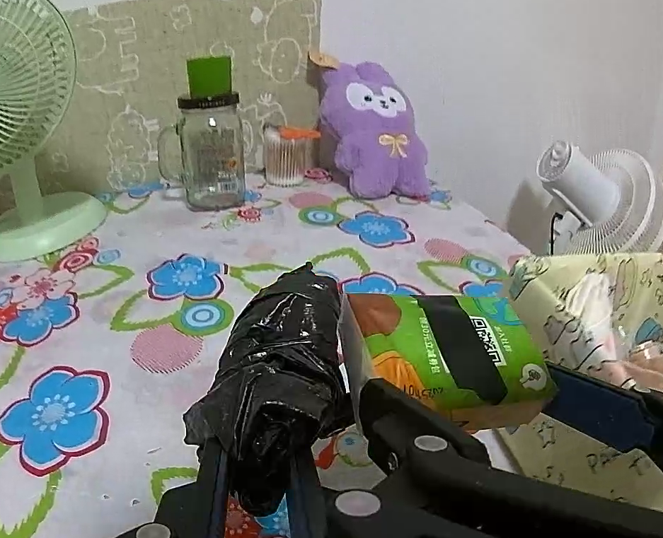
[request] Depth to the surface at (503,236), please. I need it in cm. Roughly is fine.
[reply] Approximately 51 cm
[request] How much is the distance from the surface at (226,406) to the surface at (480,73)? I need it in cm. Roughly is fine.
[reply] Approximately 78 cm
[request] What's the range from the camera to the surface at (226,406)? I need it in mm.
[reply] Approximately 109 mm
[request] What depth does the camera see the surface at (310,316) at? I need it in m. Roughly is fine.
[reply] Approximately 0.15 m
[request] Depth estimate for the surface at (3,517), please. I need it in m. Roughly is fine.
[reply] Approximately 0.16 m
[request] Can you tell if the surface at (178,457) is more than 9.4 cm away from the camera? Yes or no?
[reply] Yes
